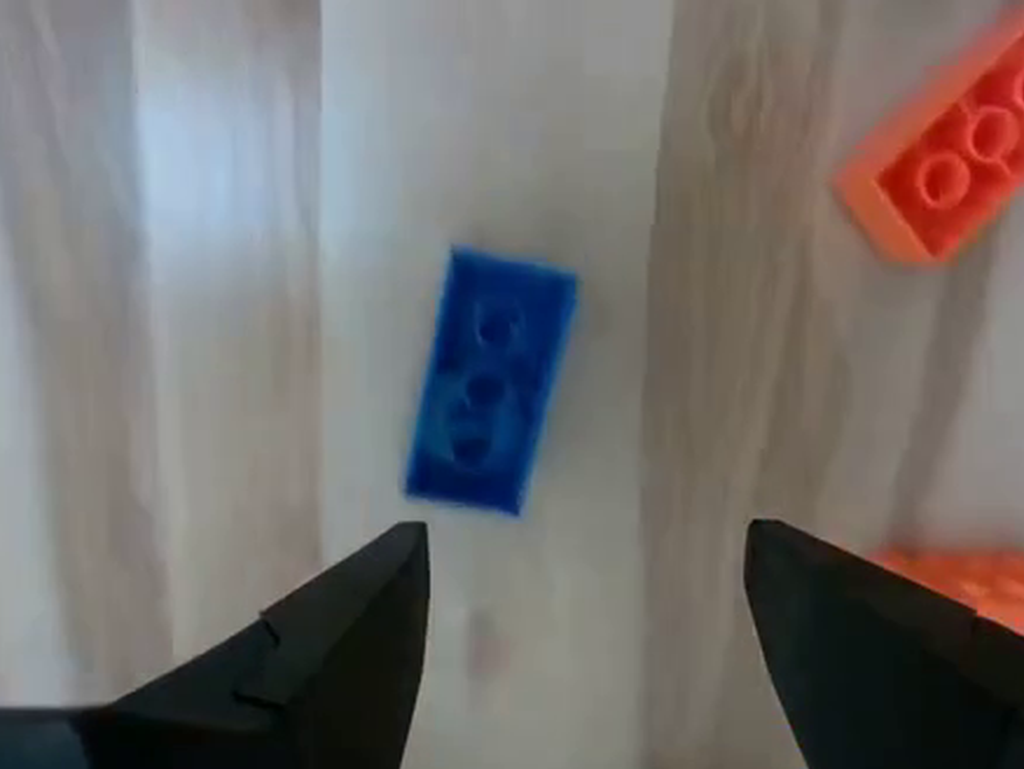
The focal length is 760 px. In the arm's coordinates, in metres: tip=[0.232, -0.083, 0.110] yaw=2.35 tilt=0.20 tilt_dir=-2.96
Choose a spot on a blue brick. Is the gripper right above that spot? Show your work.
Blue brick: at (492, 379)
Where the gripper would land: (518, 442)
Gap right in the picture: about -0.007 m
Gap up in the picture: about 0.017 m
Picture right, in the arm's axes = (cos(yaw), sin(yaw)) = (cos(2.35), sin(2.35)) = (-0.703, 0.711)
Picture up, in the arm's axes = (-sin(yaw), cos(yaw)) = (-0.711, -0.703)
Move = gap right * picture right + gap up * picture up = -0.007 * (-0.703, 0.711) + 0.017 * (-0.711, -0.703) = (-0.007, -0.017) m
Target = tip + move = (0.232, -0.083) + (-0.007, -0.017) = (0.225, -0.100) m
Length of the move = sqrt((-0.007)^2 + (-0.017)^2) = 0.018 m
Lined up (within 0.02 m)? 0.018 < 0.02, so yes
